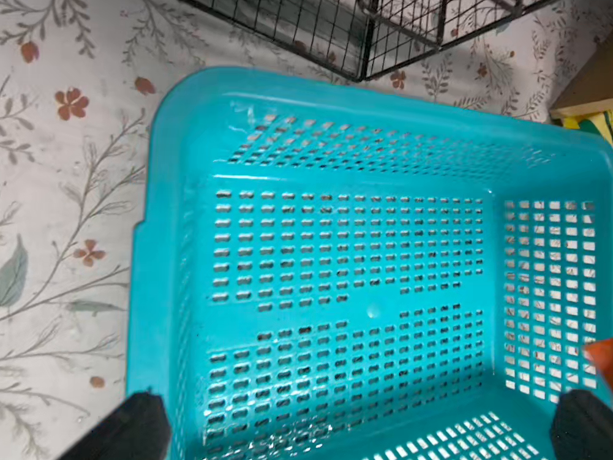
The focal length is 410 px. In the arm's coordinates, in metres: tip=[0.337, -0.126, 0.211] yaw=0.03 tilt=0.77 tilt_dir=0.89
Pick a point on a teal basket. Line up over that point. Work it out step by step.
Teal basket: pixel (377, 286)
Where the gripper would land: (190, 286)
Error right in the picture ≈ 0.145 m
Error up in the picture ≈ -0.014 m
Picture right, in the arm's axes = (cos(yaw), sin(yaw)) = (cos(0.03), sin(0.03)) = (1.000, 0.030)
Picture up, in the arm's axes = (-sin(yaw), cos(yaw)) = (-0.030, 1.000)
Move = error right × picture right + error up × picture up = 0.145 × (1.000, 0.030) + (-0.014) × (-0.030, 1.000) = (0.145, -0.010) m
Goal = tip + move = (0.337, -0.126) + (0.145, -0.010) = (0.482, -0.136) m
Distance to move = √(0.145² + (-0.010)²) = 0.145 m
Lined up before moving (within 0.02 m)? 0.145 ≥ 0.02, so no
